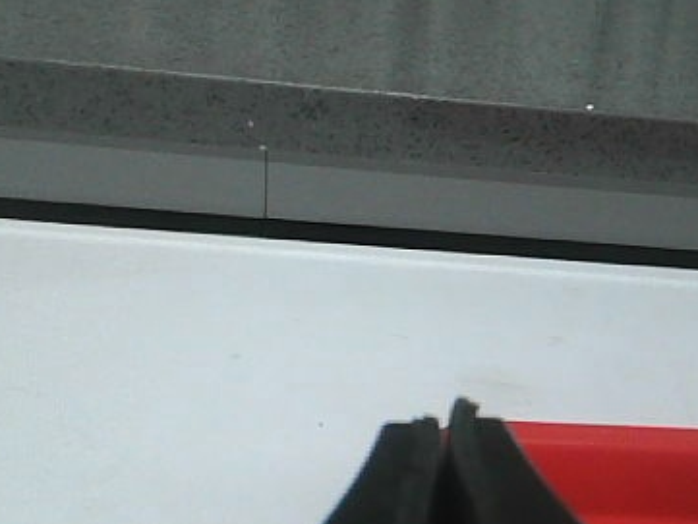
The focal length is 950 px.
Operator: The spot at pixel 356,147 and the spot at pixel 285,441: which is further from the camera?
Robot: the spot at pixel 356,147
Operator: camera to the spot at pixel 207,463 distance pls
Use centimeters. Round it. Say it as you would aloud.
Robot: forty centimetres
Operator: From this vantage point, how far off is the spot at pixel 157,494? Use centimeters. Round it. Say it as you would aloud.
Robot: thirty-nine centimetres
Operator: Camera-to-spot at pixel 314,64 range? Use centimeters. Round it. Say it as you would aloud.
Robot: fifty-four centimetres
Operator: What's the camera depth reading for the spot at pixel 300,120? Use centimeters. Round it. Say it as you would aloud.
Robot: fifty-two centimetres
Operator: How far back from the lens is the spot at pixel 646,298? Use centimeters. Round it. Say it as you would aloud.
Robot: fifty-three centimetres
